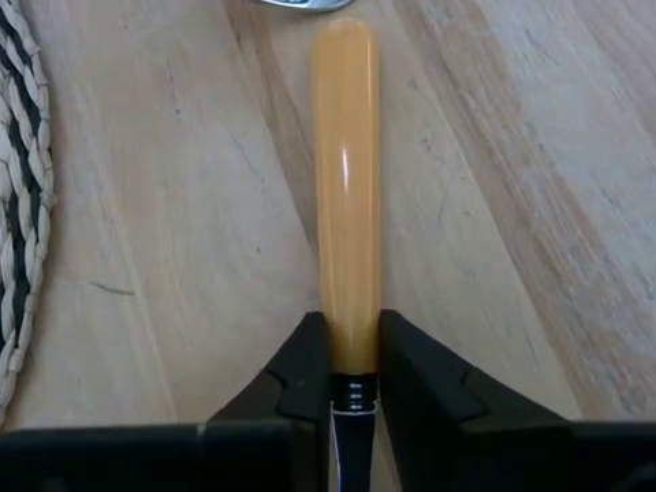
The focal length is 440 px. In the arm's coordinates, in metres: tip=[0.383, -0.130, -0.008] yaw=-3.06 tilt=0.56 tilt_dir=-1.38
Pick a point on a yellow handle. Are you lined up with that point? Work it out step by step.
Yellow handle: pixel (346, 205)
Where the gripper would land: (349, 328)
Offset right in the image ≈ 0.000 m
Offset up in the image ≈ 0.027 m
Image right, in the arm's axes = (cos(yaw), sin(yaw)) = (cos(-3.06), sin(-3.06)) = (-0.997, -0.082)
Image up, in the arm's axes = (-sin(yaw), cos(yaw)) = (0.082, -0.997)
Move = offset right * image right + offset up * image up = 0.000 * (-0.997, -0.082) + 0.027 * (0.082, -0.997) = (0.002, -0.027) m
Target = tip + move = (0.383, -0.130) + (0.002, -0.027) = (0.385, -0.157) m
Distance to move = sqrt(0.002^2 + (-0.027)^2) = 0.027 m
Lined up (within 0.02 m)? 0.027 >= 0.02, so no
